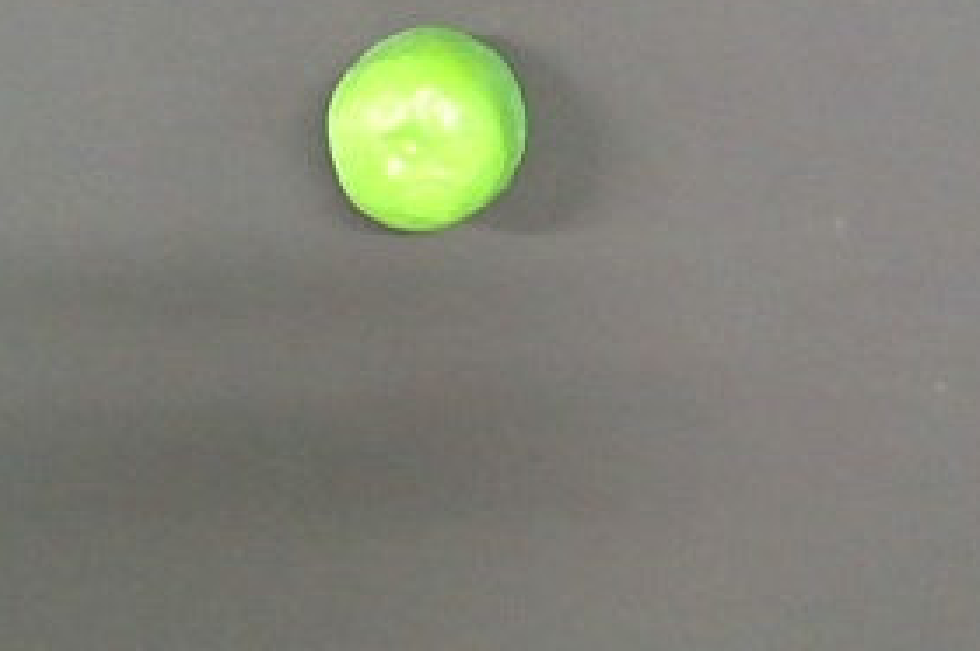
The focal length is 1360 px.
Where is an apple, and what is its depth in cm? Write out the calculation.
Position in the image: (425, 131)
Endpoints: (334, 174), (519, 82)
Span in the image = √((519 − 334)² + (174 − 82)²) = 207 px
True span ≈ 8.0 cm
Distance from the camera = focal length × true span / span in the image = 1360 × 8.0 / 207 = 52.6 cm
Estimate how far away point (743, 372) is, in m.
0.592
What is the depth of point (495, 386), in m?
0.595
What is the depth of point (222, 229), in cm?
57.9
